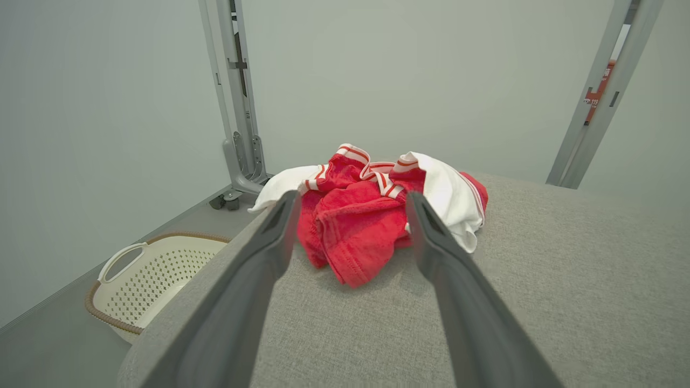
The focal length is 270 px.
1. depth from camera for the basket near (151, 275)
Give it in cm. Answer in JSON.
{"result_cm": 63.3}
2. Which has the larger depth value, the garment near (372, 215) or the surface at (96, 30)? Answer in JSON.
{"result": "surface at (96, 30)"}
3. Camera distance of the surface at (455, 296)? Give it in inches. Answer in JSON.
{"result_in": 2.7}
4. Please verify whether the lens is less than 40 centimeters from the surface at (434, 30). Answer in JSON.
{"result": false}
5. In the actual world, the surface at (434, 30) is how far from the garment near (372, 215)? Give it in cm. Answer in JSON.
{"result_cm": 61.6}
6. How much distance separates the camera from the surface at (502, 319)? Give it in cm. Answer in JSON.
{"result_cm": 6.0}
